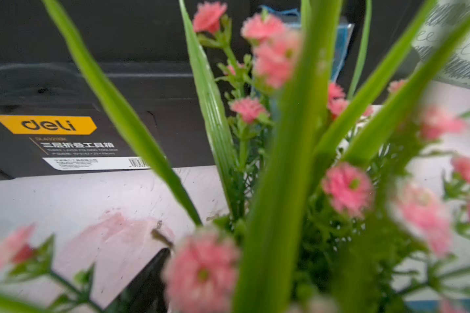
Give the along-axis distance from the fingertip plane to the toolbox at 47,95.
Approximately 4.0 cm.
State the lateral offset of the toolbox at 47,95 with respect to the gripper tips.
Left 10.0 cm.
Tell me whether the toolbox at 47,95 is above or below the gripper axis in the wrist view, and how far.
Up 5.6 cm.
